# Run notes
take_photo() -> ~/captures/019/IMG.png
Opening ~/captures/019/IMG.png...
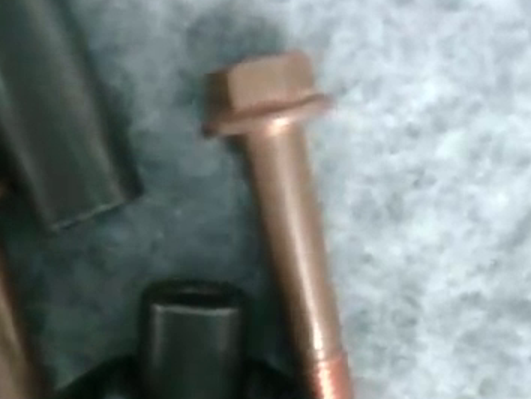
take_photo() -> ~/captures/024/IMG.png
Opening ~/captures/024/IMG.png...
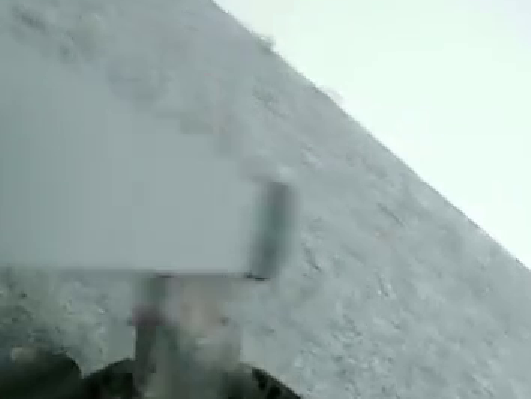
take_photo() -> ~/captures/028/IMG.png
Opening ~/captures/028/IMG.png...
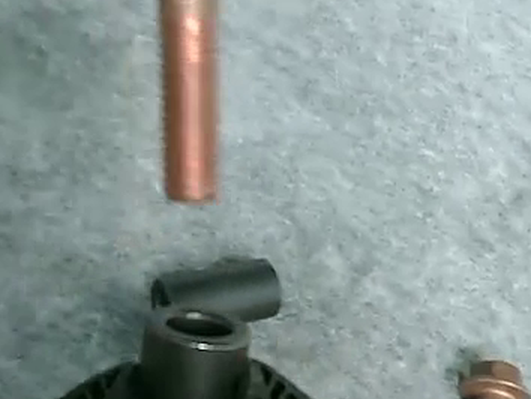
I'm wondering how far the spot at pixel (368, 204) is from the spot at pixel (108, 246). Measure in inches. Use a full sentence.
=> The distance from the spot at pixel (108, 246) to the spot at pixel (368, 204) is 3.8 inches.
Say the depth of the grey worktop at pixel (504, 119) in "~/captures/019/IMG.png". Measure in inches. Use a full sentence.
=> The camera is separated from the grey worktop at pixel (504, 119) in "~/captures/019/IMG.png" by 4.4 inches.
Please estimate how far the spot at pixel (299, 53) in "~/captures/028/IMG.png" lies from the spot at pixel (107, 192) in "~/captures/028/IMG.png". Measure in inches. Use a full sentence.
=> The direct distance between the spot at pixel (299, 53) in "~/captures/028/IMG.png" and the spot at pixel (107, 192) in "~/captures/028/IMG.png" works out to 4.5 inches.
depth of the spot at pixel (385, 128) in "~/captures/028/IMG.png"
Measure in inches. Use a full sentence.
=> The spot at pixel (385, 128) in "~/captures/028/IMG.png" is at a depth of 10.7 inches.
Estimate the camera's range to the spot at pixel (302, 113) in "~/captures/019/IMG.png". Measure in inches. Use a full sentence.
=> The range from the camera to the spot at pixel (302, 113) in "~/captures/019/IMG.png" is 3.8 inches.
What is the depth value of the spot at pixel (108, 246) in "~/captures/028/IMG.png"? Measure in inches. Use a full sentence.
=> Along the camera's viewing axis, the spot at pixel (108, 246) in "~/captures/028/IMG.png" is 7.7 inches out.
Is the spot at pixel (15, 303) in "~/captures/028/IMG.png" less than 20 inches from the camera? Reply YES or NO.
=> YES
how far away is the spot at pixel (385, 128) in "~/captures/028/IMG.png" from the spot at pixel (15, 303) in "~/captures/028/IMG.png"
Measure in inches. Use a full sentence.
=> The estimated distance from the spot at pixel (385, 128) in "~/captures/028/IMG.png" to the spot at pixel (15, 303) in "~/captures/028/IMG.png" is 6.3 inches.
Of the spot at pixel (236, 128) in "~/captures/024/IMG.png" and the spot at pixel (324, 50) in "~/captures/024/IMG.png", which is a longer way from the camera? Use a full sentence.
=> Comparing the spot at pixel (324, 50) in "~/captures/024/IMG.png" and the spot at pixel (236, 128) in "~/captures/024/IMG.png", the more distant object is the spot at pixel (324, 50) in "~/captures/024/IMG.png".
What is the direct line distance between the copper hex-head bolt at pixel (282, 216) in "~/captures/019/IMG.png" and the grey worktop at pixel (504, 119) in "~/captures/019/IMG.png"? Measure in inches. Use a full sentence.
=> The vector from the copper hex-head bolt at pixel (282, 216) in "~/captures/019/IMG.png" to the grey worktop at pixel (504, 119) in "~/captures/019/IMG.png" has a length of 1.6 inches.
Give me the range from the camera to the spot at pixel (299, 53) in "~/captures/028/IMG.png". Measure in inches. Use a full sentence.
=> The distance from the camera to the spot at pixel (299, 53) in "~/captures/028/IMG.png" is 11.2 inches.
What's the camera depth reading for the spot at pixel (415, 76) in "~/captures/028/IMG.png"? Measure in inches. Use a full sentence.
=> The distance between the lens and the spot at pixel (415, 76) in "~/captures/028/IMG.png" is 11.9 inches.
